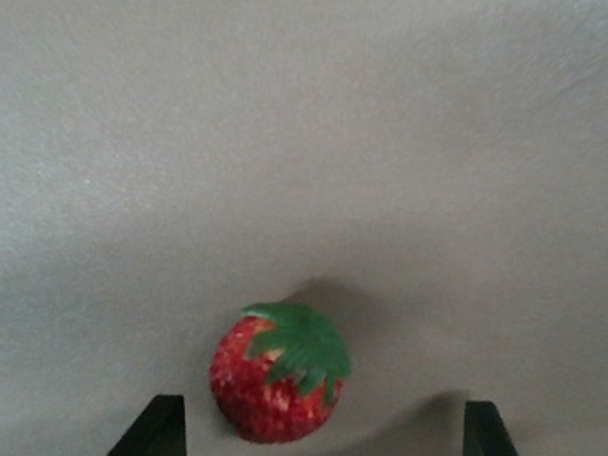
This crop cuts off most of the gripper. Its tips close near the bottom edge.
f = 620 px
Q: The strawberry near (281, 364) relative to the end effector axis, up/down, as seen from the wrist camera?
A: 3.1 centimetres up.
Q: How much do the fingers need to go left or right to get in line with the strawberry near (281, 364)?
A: 0.7 centimetres to the left.
